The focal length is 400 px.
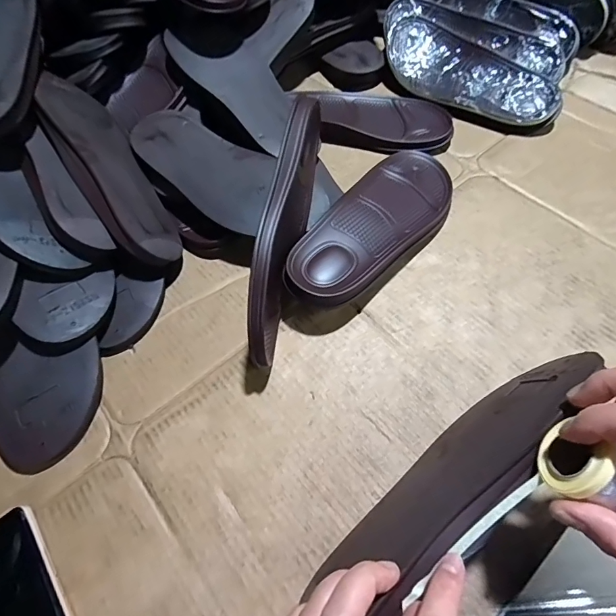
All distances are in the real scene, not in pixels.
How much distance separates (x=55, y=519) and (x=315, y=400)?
0.737 feet

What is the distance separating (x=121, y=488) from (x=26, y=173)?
319mm

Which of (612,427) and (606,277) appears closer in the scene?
(612,427)

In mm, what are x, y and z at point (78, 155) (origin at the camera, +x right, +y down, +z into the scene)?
(-228, -152, 400)

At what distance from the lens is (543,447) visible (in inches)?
8.90

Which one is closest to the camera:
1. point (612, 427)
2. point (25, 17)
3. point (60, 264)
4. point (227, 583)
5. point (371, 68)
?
point (612, 427)

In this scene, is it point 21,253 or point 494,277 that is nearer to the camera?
point 21,253

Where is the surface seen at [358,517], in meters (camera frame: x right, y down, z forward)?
(0.038, 0.156, 0.301)

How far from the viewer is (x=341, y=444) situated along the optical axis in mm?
329

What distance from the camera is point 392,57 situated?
1.890 ft

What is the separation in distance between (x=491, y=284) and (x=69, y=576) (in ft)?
1.403

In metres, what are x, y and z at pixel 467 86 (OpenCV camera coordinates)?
(0.210, -0.291, 0.527)

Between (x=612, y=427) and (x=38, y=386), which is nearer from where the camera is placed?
(x=612, y=427)

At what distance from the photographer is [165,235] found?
42.3 centimetres

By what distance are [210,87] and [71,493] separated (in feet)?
1.496

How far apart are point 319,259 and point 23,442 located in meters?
0.298

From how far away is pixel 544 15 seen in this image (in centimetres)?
53.0

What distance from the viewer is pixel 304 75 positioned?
2.070ft

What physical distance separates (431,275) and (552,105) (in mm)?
285

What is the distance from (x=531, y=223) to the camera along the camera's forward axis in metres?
0.429

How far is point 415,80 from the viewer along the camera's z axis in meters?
0.561

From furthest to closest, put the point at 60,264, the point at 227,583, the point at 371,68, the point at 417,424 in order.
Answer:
the point at 371,68
the point at 60,264
the point at 417,424
the point at 227,583

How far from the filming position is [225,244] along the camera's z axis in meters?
0.428
